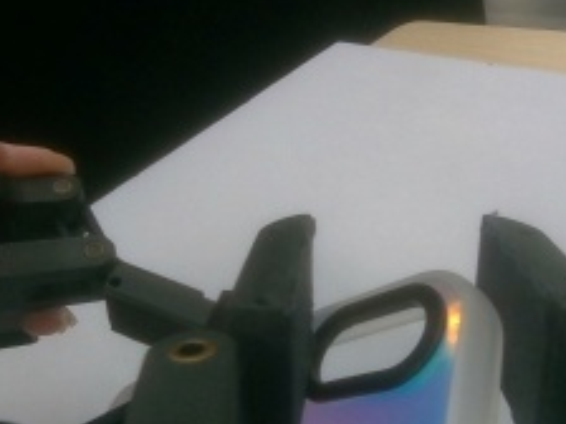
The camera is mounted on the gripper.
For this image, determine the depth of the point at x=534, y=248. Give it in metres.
Roughly 0.083 metres.
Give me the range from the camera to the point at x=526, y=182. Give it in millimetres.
About 297 millimetres from the camera.
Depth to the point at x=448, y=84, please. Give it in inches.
The camera is 16.4 inches from the point at x=448, y=84.
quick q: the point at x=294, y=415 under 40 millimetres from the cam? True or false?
false
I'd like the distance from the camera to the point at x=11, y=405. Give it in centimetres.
32.4 centimetres from the camera.
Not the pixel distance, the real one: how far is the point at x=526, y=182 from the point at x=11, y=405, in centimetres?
Estimated: 31.5 centimetres.
